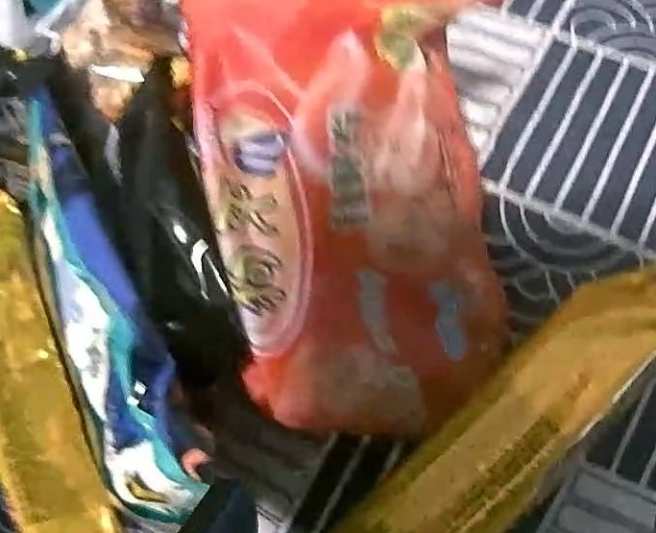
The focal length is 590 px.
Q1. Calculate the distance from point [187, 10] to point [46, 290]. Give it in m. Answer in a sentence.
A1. As the crow flies, point [187, 10] to point [46, 290] is 0.100 metres.

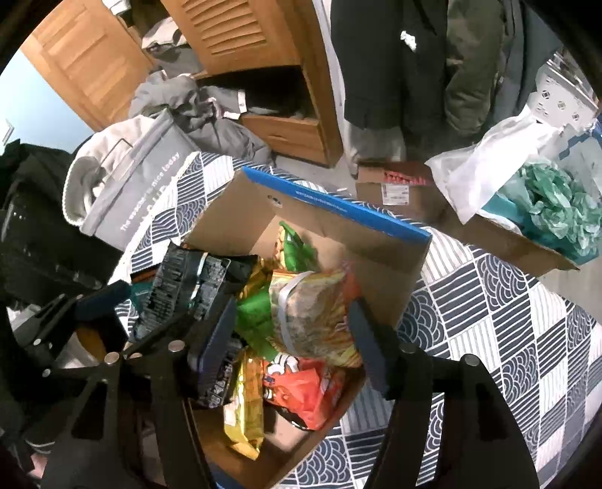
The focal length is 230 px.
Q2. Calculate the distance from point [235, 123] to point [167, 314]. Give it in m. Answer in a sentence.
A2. As the crow flies, point [235, 123] to point [167, 314] is 0.846 metres.

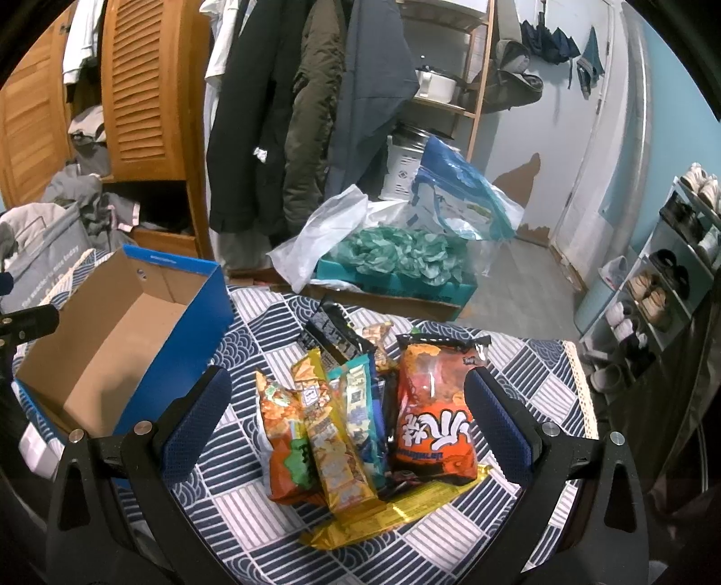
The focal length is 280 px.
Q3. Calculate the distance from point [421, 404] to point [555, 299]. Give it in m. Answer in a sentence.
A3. As the crow flies, point [421, 404] to point [555, 299] is 1.365 metres.

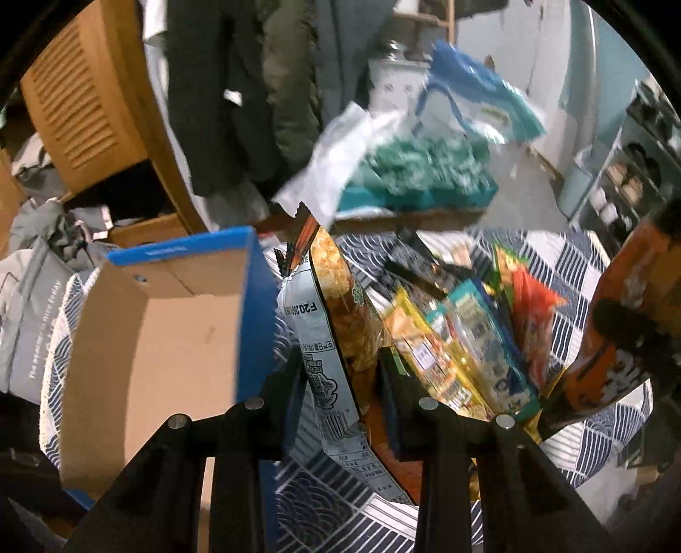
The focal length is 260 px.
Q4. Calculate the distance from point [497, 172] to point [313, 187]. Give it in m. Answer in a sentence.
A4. As the crow flies, point [497, 172] to point [313, 187] is 0.360 metres.

